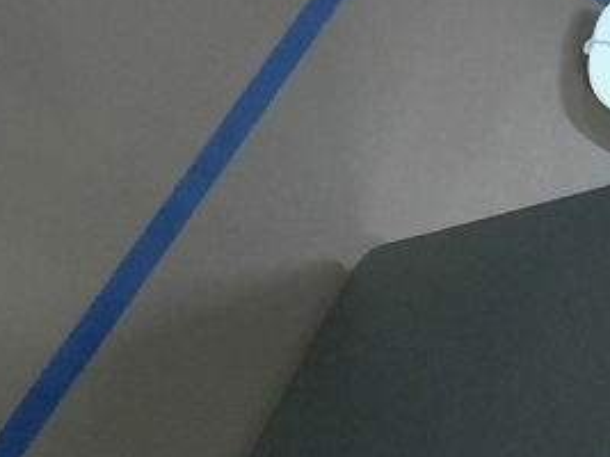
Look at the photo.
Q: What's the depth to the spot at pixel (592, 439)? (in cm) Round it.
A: About 20 cm from the camera.
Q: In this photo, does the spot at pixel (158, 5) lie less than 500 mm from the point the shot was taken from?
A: yep
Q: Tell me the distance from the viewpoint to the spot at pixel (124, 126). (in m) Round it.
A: The spot at pixel (124, 126) sits about 0.35 m away.
